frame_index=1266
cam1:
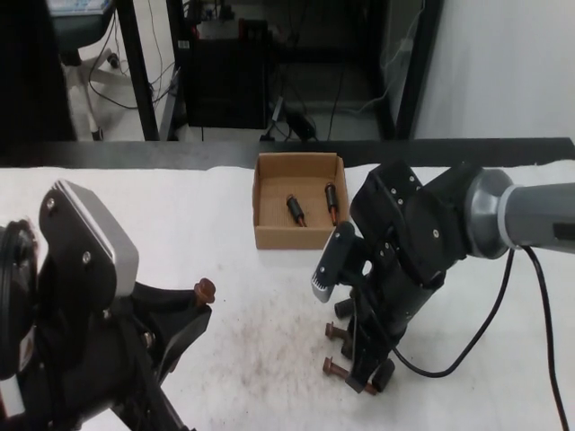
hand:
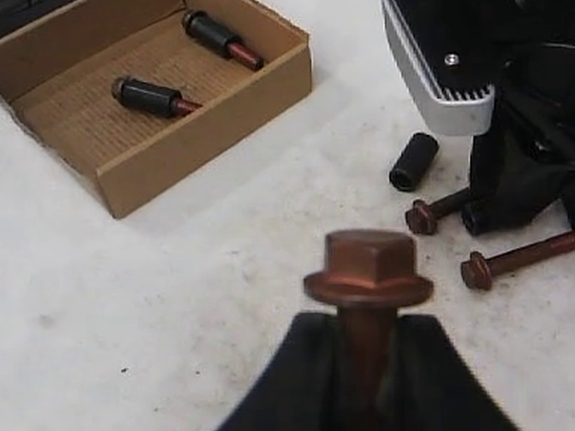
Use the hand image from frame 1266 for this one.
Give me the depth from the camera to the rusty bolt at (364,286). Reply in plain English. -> 4.6 inches, roughly.
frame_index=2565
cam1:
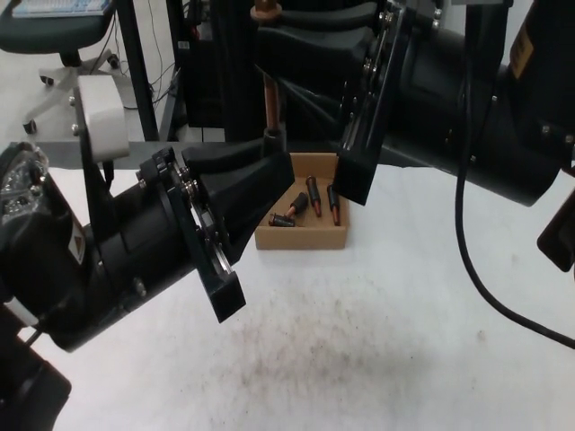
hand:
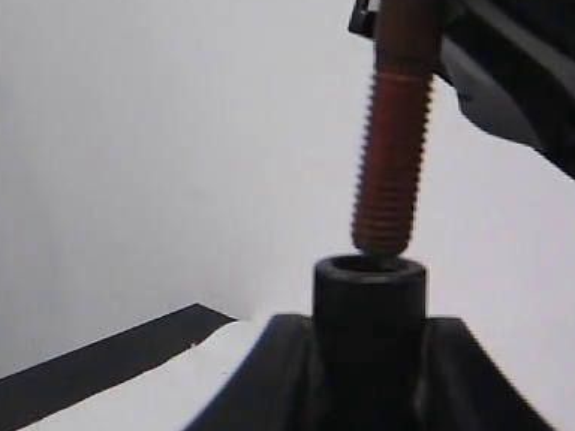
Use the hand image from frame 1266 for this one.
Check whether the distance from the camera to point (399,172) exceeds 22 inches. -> No.
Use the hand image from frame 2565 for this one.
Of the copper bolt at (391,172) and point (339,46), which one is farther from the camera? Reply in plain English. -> Point (339,46) is further.
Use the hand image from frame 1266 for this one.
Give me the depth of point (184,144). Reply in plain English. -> 16.8 inches or so.
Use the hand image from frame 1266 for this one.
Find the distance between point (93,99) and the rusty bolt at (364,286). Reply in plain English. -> approx 16.4 inches
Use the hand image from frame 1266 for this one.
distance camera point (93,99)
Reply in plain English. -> Close to 19.6 inches.
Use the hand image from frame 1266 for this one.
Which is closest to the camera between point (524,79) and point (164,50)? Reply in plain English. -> Point (524,79), by the look of it.
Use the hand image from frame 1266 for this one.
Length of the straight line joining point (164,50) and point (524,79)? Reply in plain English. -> About 11.7 inches.
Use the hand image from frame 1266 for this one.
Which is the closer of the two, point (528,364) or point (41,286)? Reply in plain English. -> Point (528,364), it seems.
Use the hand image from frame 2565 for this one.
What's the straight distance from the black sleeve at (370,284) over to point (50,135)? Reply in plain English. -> roughly 36.4 inches
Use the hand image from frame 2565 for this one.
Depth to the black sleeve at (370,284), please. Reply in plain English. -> It's roughly 4.0 inches from the lens.
